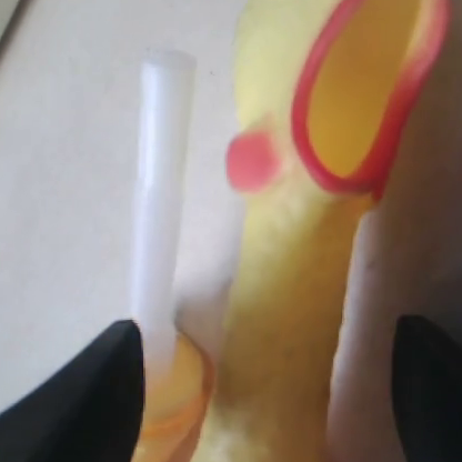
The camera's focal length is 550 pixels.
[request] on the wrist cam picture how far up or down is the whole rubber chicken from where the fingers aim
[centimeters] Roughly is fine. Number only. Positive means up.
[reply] 7
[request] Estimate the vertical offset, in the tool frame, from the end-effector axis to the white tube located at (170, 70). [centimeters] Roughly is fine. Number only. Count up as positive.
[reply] 5
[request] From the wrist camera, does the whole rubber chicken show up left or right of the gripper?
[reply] right
